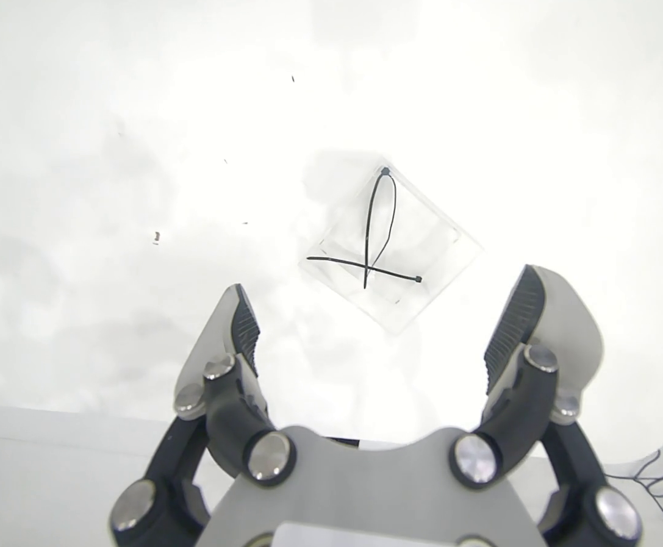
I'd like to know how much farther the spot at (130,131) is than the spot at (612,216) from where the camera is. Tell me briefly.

About 4.9 cm further away.

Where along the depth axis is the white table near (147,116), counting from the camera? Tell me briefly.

Roughly 21.7 cm.

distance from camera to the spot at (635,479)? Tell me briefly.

Somewhere near 106.7 cm.

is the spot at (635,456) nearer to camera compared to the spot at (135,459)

Yes

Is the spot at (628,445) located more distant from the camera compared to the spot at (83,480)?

No

